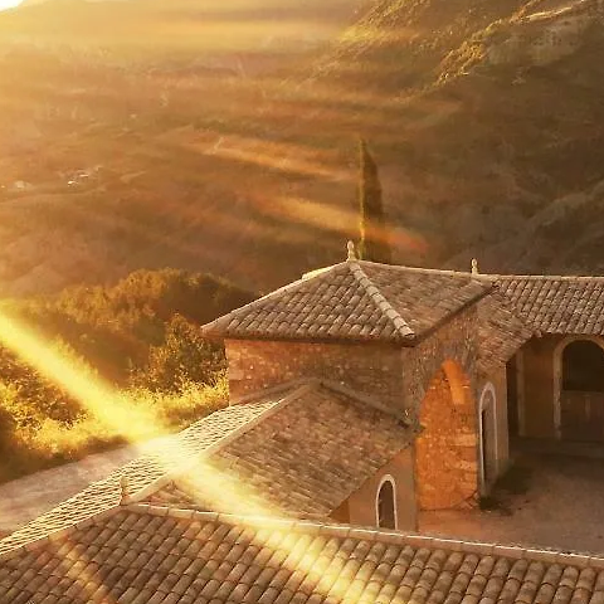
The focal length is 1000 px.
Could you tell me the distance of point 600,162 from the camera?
55.0 metres

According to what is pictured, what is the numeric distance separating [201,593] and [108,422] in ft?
55.3

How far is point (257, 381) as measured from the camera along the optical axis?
1738 cm

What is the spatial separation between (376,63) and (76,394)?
51.8m

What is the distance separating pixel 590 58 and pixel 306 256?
21618 mm

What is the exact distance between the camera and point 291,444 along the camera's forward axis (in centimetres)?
1440

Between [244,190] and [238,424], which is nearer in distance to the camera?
[238,424]

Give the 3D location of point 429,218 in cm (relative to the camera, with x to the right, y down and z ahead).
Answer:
(707, -461, 5647)

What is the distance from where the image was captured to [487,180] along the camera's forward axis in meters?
56.8

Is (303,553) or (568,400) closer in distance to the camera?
(303,553)

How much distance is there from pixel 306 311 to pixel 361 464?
12.0ft

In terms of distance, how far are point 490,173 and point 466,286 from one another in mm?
38936

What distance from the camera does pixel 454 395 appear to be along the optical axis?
63.4 ft

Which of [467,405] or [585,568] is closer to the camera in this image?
[585,568]

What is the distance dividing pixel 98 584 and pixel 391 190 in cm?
4950

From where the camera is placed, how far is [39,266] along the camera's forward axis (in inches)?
2670

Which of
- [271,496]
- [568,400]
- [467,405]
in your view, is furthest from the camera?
[568,400]

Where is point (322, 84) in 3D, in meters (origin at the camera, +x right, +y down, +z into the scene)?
(1.55, -16.50, 78.10)

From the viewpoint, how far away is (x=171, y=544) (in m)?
11.2

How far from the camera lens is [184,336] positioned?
1296 inches

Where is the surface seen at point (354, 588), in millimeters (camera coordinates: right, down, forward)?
(535, 2931, 10132)

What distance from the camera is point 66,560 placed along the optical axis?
442 inches

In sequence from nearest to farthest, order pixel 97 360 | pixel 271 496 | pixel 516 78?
1. pixel 271 496
2. pixel 97 360
3. pixel 516 78
